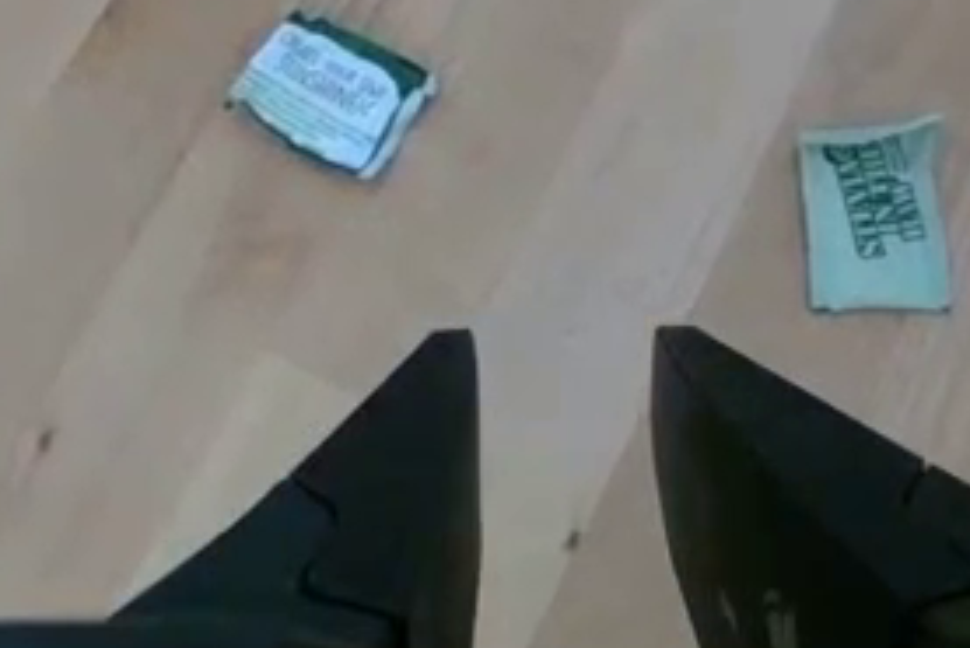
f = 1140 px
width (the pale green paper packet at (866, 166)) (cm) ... 3.3
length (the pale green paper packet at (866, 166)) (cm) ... 4.7
